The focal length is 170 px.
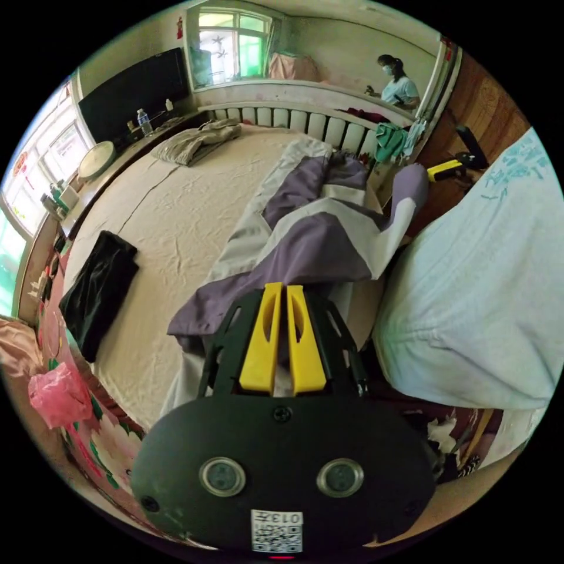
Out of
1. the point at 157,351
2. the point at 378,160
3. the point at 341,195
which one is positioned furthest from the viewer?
the point at 378,160

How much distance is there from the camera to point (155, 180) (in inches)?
18.52

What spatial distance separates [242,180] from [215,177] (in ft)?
0.349

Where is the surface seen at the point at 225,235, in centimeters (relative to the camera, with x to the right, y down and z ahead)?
(-14.6, -12.2, 38.1)

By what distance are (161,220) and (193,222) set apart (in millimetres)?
130

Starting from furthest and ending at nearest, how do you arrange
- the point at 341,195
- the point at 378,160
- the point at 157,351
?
the point at 378,160 → the point at 341,195 → the point at 157,351

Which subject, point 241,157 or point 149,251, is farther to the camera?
point 241,157

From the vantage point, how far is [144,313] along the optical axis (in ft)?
1.001

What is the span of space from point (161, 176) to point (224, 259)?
0.574m

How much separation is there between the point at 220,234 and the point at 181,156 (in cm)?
47.3

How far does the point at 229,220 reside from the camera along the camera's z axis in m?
0.398

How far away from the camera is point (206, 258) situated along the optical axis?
35.8 centimetres

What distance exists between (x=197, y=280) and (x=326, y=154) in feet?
1.847

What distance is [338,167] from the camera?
1.437 feet

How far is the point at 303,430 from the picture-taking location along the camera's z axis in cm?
4.1

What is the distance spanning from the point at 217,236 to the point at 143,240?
0.253m

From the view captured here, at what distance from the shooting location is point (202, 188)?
17.48 inches

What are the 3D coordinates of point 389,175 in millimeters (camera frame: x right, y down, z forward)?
(802, -849, 953)

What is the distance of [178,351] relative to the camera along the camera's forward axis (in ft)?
0.934

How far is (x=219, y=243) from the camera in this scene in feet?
1.222

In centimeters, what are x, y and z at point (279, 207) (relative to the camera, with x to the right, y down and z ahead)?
(-1.2, -18.5, 36.7)

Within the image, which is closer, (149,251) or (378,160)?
(149,251)
